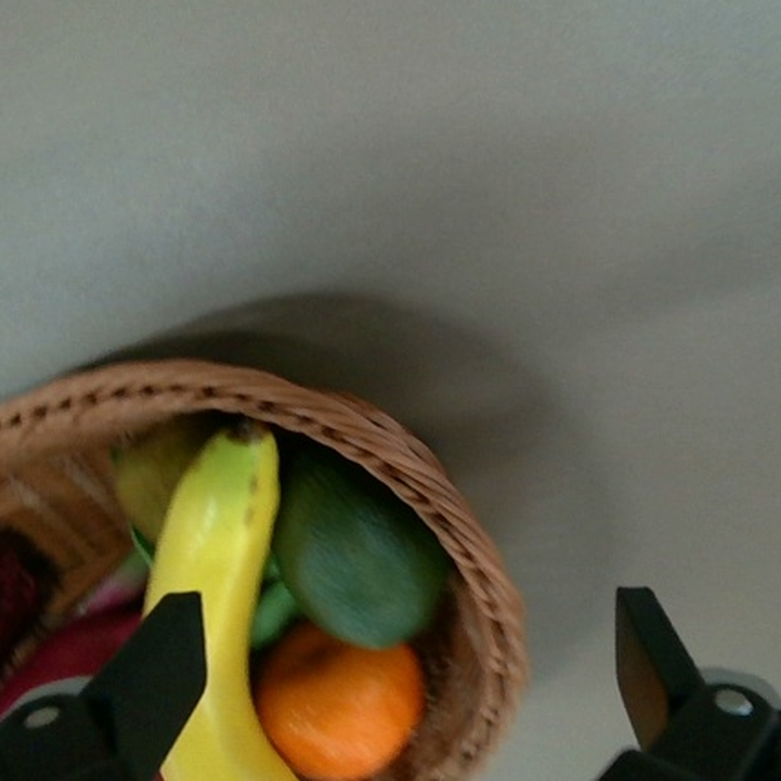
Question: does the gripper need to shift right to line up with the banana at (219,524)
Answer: Nope.

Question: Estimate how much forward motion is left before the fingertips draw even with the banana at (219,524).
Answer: 8.2 cm.

